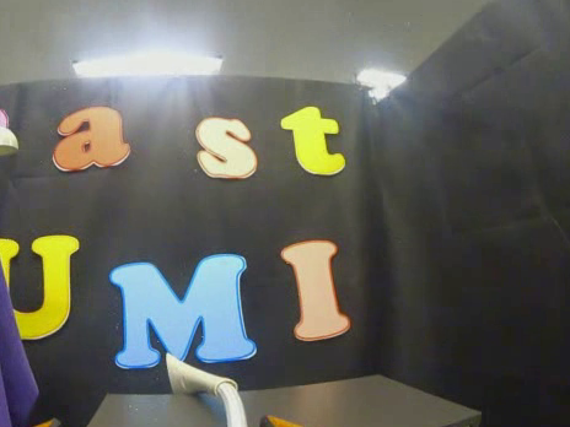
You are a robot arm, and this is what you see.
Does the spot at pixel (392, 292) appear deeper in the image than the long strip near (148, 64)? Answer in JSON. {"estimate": false}
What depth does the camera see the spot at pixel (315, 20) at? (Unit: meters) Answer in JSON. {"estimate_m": 2.809}
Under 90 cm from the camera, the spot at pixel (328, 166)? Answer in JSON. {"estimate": false}
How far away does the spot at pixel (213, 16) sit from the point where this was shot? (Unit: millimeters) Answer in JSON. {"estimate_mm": 2687}
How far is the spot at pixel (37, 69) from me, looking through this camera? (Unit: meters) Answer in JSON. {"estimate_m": 2.888}
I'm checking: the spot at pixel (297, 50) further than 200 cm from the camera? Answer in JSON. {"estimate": true}
